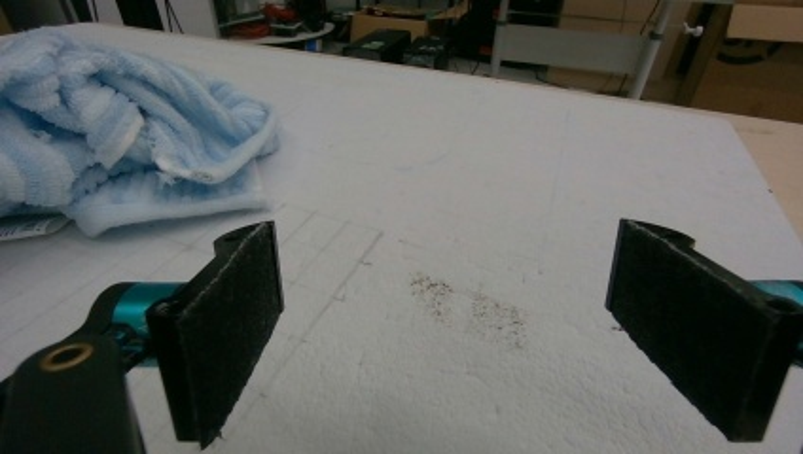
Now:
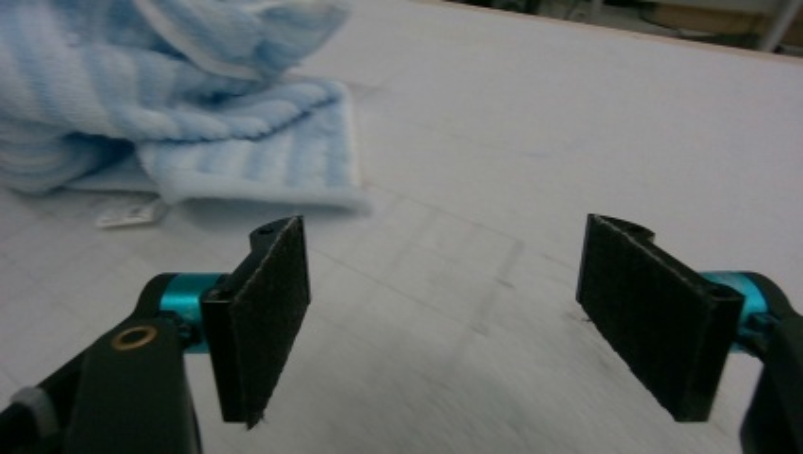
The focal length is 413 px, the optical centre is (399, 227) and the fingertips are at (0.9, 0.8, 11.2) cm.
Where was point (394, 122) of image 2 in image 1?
[288, 148]
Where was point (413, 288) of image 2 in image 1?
[286, 272]
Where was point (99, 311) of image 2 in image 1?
out of view
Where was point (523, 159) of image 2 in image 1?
[392, 173]
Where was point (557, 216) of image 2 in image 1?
[414, 212]
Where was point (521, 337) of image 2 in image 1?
[373, 300]
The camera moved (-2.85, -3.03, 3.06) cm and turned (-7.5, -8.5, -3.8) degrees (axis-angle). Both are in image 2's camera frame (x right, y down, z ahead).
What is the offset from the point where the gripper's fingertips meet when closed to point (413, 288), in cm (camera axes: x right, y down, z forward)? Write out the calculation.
Match in image 1: (286, 272)
Lens distortion: small
With the camera's turn undone = (286, 272) rotated by (7.5, 8.5, 3.8) degrees = (349, 212)
Shift in y = 212 − 288 = -76 px
Pixels from centre = 212 − 227 = -15 px
Depth = (focal length × move down − pixels from centre × move ahead) / shift = (413 × (-3.03) − (-15) × 3.06) / (-76) = (-1251.39 − (-45.9)) / (-76) = -1205.49 / (-76) = 15.9 cm
Right of the camera = (x − centre x) × depth / focal length = (413 − 399) × 15.9 / 413 = 0.5 cm
Down from the camera = (y − centre y) × depth / focal length = (288 − 227) × 15.9 / 413 = 2.3 cm
From the fingertips = (right, down, depth) − fingertips = (0.5, 2.3, 15.9) − (0.9, 0.8, 11.2) = (-0.4, 1.5, 4.7) cm
Between the fingers? no
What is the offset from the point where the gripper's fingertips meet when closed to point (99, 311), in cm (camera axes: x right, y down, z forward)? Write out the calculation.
Match in image 1: out of view, so can't triangulate
Estimated depth ≈ 15.1 cm
Right of the camera = (x − centre x) × depth / focal length = (99 − 399) × 15.1 / 413 = -11.0 cm
Down from the camera = (y − centre y) × depth / focal length = (311 − 227) × 15.1 / 413 = 3.1 cm
From the fingertips = (right, down, depth) − fingertips = (-11.0, 3.1, 15.1) − (0.9, 0.8, 11.2) = (-11.9, 2.3, 3.9) cm
Between the fingers? no
